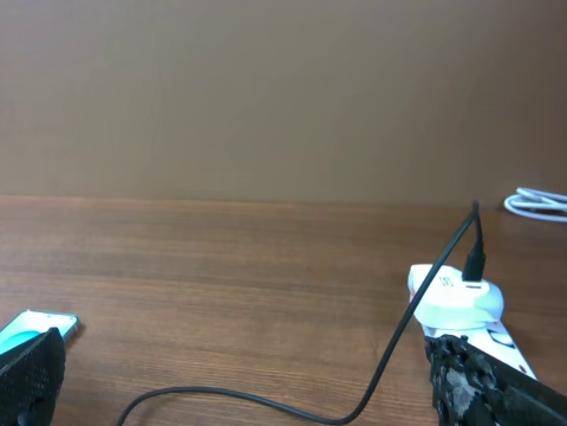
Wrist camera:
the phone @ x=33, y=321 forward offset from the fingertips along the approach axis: 0.22 m
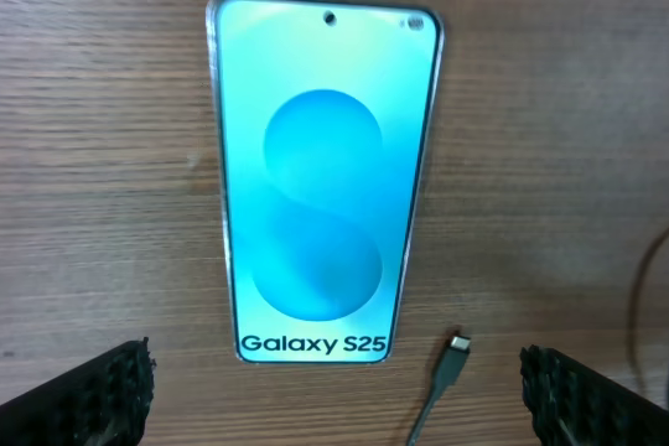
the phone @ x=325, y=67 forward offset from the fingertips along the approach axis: 0.07 m
